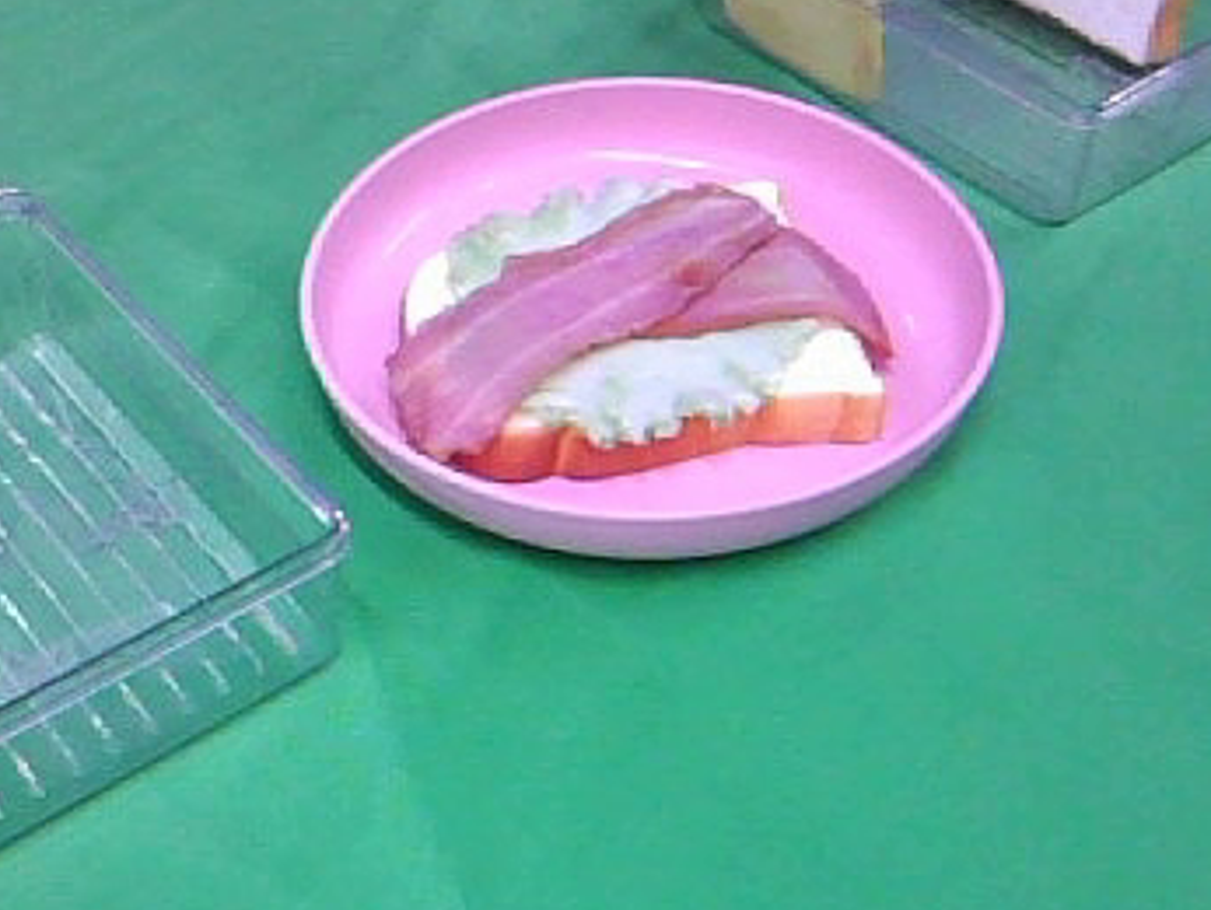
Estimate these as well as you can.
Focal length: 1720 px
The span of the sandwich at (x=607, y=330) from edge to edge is 14.4 cm.
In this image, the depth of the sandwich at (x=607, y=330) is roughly 50.9 cm.
